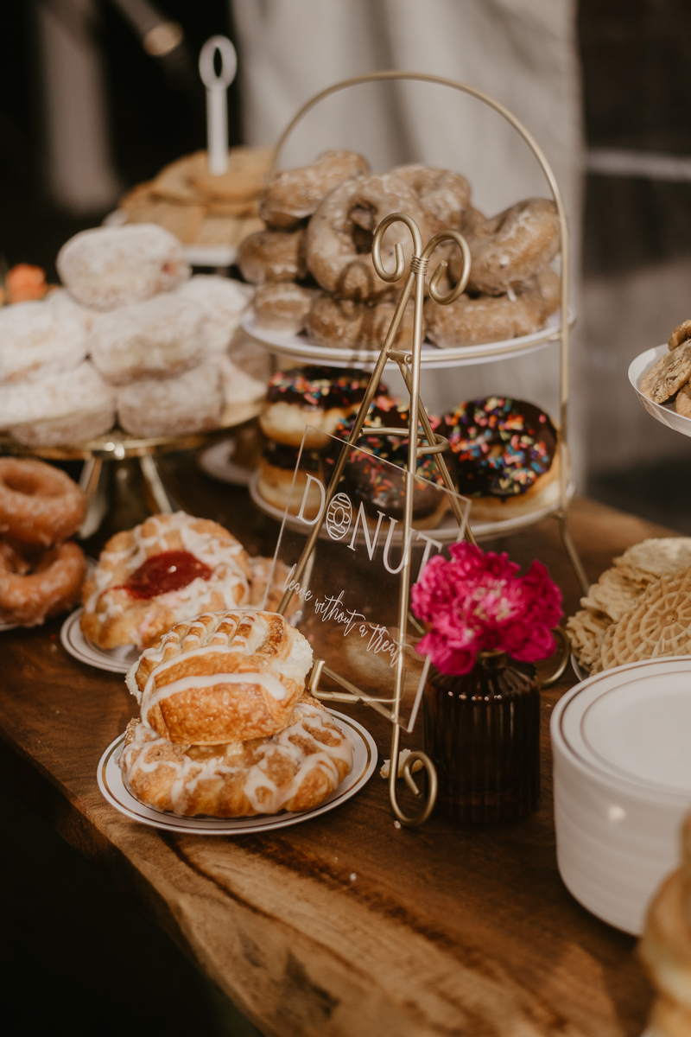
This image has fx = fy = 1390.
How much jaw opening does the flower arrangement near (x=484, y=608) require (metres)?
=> 0.092 metres
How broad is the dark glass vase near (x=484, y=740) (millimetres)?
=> 72 millimetres
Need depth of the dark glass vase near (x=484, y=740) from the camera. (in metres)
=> 0.887 metres
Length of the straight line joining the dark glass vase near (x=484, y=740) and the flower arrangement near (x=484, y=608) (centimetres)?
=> 9.1 centimetres
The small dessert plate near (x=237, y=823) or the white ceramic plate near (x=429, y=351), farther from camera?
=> the white ceramic plate
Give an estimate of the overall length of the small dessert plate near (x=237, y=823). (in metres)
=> 0.178 metres
